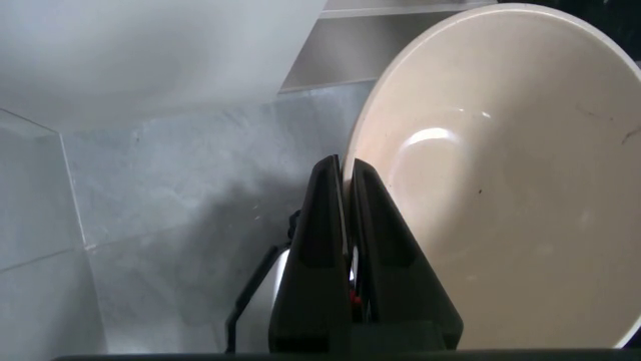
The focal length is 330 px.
1. distance from camera to the spot at pixel (93, 207)?
roughly 0.659 m
2. Is it the spot at pixel (258, 201) or the spot at pixel (154, 78) that's closer to the camera?
the spot at pixel (154, 78)
3. Distance of the spot at pixel (95, 118) from the lens?
roughly 0.514 m
4. Depth to the spot at pixel (184, 205), please.
roughly 0.713 m
5. What is the Euclidean distance between the spot at pixel (93, 207) and the spot at pixel (95, 118)?
roughly 0.235 m
6. Please compute the straight-line distance between the spot at pixel (258, 201) and the spot at pixel (154, 78).
roughly 0.404 m
